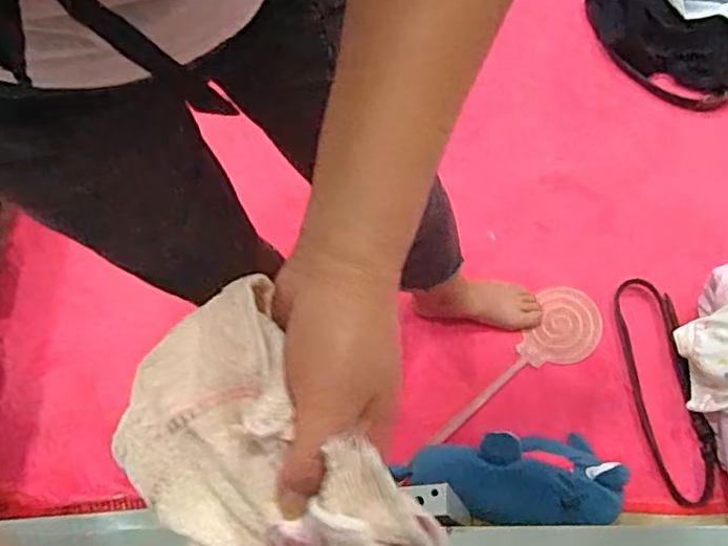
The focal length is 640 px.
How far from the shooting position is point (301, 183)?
52.68 inches

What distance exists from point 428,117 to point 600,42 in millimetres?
1253

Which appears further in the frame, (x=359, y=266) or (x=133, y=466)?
(x=133, y=466)

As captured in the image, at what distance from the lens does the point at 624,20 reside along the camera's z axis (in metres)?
1.358

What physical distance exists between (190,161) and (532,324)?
2.322 feet

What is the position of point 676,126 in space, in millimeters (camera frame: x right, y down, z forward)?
(664, -312, 1314)

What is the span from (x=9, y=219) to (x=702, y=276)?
1.328m

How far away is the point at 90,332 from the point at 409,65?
116.9 centimetres

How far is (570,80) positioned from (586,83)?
0.034 metres

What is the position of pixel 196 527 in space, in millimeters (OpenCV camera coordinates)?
(-79, 123, 313)

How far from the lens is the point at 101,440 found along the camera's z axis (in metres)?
1.224

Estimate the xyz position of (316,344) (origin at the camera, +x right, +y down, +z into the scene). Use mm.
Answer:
(-19, 32, 288)

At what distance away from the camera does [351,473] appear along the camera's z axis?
10.37 inches

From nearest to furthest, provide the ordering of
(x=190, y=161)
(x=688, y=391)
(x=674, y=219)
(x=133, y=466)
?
(x=133, y=466)
(x=190, y=161)
(x=688, y=391)
(x=674, y=219)

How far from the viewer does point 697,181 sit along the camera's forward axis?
1.279 meters

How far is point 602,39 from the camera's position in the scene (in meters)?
1.376

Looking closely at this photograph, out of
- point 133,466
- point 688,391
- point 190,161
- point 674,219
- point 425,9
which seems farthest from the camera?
point 674,219

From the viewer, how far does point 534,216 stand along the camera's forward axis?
4.116ft

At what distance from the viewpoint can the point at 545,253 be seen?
4.009ft

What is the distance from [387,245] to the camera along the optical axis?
0.291 metres

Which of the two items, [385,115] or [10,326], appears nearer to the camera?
[385,115]

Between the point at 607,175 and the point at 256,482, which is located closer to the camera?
the point at 256,482

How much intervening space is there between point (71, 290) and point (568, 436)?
38.35 inches
